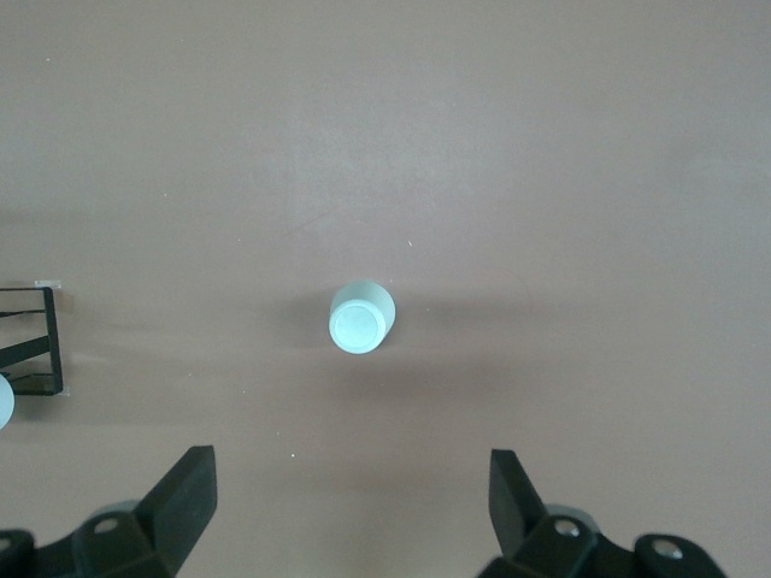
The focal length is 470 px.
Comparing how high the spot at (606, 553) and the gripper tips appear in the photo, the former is lower.
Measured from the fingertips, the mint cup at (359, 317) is 30.1 centimetres away.
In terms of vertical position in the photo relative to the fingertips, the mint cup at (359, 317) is further up.
